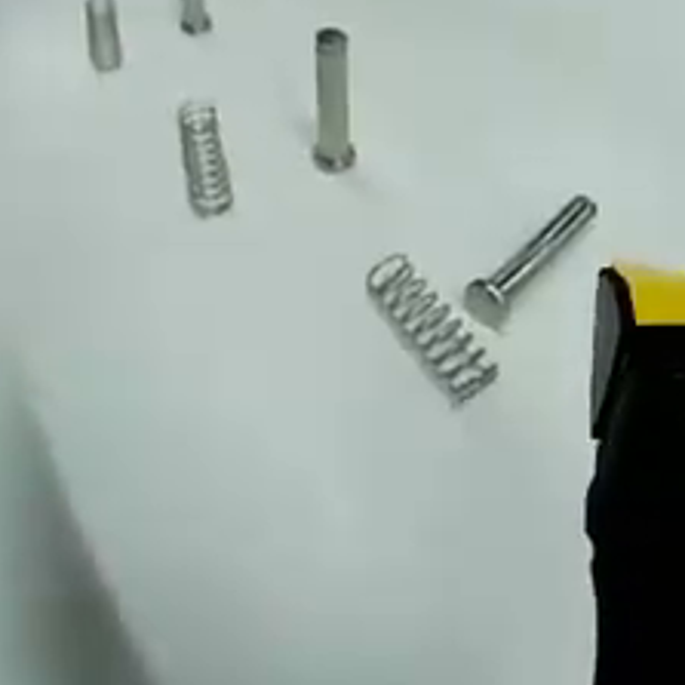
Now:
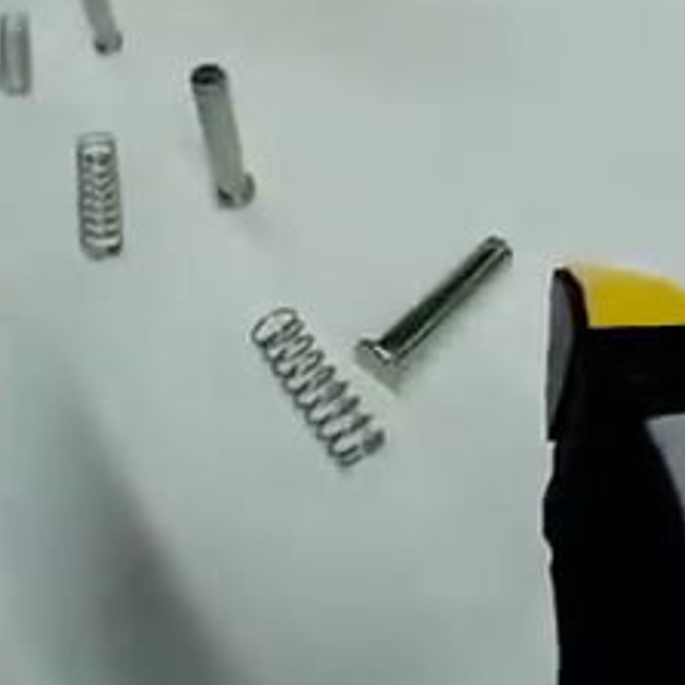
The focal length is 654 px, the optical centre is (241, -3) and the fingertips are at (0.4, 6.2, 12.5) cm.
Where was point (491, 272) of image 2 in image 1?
[582, 225]
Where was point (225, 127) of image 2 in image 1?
[338, 89]
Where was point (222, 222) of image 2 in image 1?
[327, 183]
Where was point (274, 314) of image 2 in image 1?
[388, 261]
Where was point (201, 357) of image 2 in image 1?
[312, 307]
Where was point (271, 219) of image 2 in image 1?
[374, 180]
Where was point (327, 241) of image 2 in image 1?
[429, 198]
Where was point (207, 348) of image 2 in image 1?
[318, 298]
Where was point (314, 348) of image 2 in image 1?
[428, 291]
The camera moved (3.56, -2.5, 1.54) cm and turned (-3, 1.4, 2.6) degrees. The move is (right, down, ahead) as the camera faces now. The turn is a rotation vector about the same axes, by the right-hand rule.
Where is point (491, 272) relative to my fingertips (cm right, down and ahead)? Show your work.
Match in image 1: (582, 225)
Lens distortion: significant, but it mostly cancels in the depth
Without the rotation = (582, 225) rotated by (3, -1.4, -2.6) degrees = (566, 170)
Shift in y = 170 − 272 = -102 px
Pixels from centre = 170 − (-3) = 173 px
Depth = (focal length × move down − pixels from centre × move ahead) / shift = (654 × (-2.5) − 173 × 1.54) / (-102) = (-1635 − 266.42) / (-102) = -1901.42 / (-102) = 18.6 cm
Right of the camera ≈ 8.1 cm
Down from the camera ≈ 8.9 cm
Offset = (right, down, depth) − fingertips = (8.1, 8.9, 18.6) − (0.4, 6.2, 12.5) = (7.7, 2.7, 6.1) cm
If I closed now, would that point be between the fingertips? no
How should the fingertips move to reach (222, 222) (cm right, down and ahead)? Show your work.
Match in image 1: (327, 183)
Lens distortion: small
Without the rotation = (327, 183) rotated by (3, -1.4, -2.6) degrees = (317, 142)
Shift in x = 317 − 222 = 95 px
Pixels from centre = 317 − 241 = 76 px
Depth = (focal length × move right − pixels from centre × move ahead) / shift = (654 × 3.56 − 76 × 1.54) / 95 = (2328.24 − 117.04) / 95 = 2211.2 / 95 = 23.3 cm
Right of the camera ≈ -0.7 cm
Down from the camera ≈ 8.4 cm
Offset = (right, down, depth) − fingertips = (-0.7, 8.4, 23.3) − (0.4, 6.2, 12.5) = (-1.1, 2.2, 10.8) cm
If I closed now, would that point be between the fingertips? no
